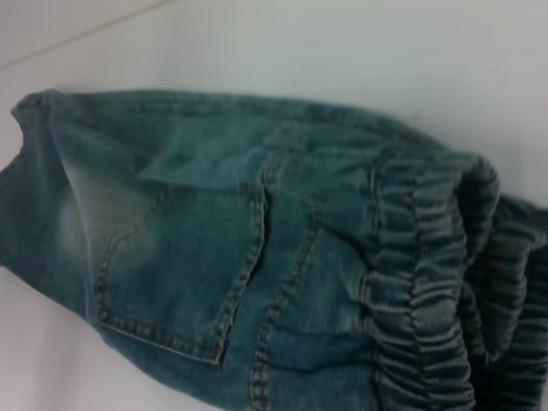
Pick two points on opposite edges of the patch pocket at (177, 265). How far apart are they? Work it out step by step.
True span ~ 10.7 cm
Edge pixels: (150, 344), (205, 189)
Span in the image = sqrt((205 - 150)**2 + (344 - 189)**2) = 164 px
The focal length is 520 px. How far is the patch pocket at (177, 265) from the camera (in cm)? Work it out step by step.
Depth = focal length * true span / span in the image = 520 * 10.7 / 164 = 33.9 cm
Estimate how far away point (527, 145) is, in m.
0.25
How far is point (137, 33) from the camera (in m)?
0.48
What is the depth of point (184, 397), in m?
0.34
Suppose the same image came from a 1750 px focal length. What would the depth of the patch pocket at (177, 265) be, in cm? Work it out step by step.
Depth = focal length * true span / span in the image = 1750 * 10.7 / 164 = 114.2 cm
